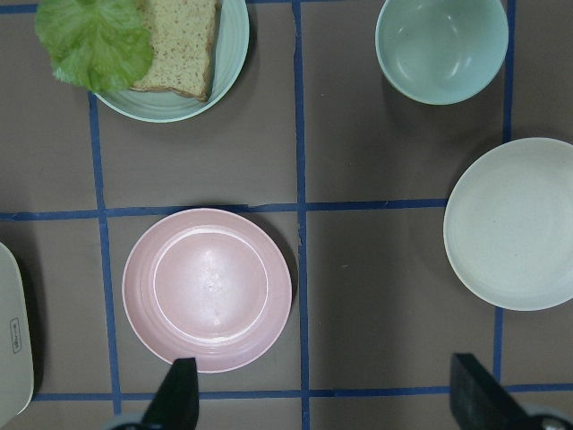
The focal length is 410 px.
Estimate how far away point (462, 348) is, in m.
0.522
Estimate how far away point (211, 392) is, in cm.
53.6
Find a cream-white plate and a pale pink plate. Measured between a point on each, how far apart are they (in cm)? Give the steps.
Cream-white plate: at (508, 219), depth ≈ 49.3 cm
Pale pink plate: at (208, 288), depth ≈ 51.6 cm
Difference in the image plane ≈ 37.2 cm
Depth difference = 51.6 − 49.3 = 2.3 cm
Total distance = √(difference in the image plane² + depth difference²) = √(37.2² + 2.3²) = 37.3 cm
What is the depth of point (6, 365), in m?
0.460
